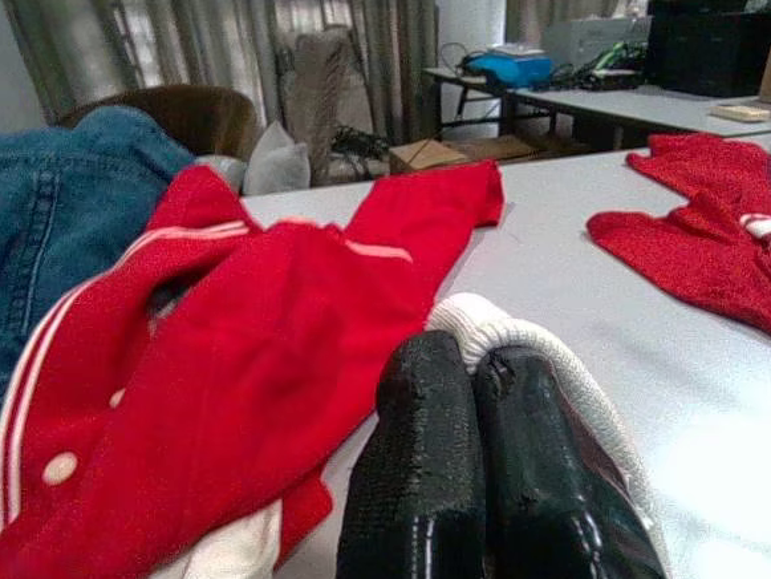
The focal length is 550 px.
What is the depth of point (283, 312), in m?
0.281
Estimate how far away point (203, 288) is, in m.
0.269
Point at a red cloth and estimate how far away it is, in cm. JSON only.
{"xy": [246, 384], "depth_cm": 23.7}
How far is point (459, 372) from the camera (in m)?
0.079
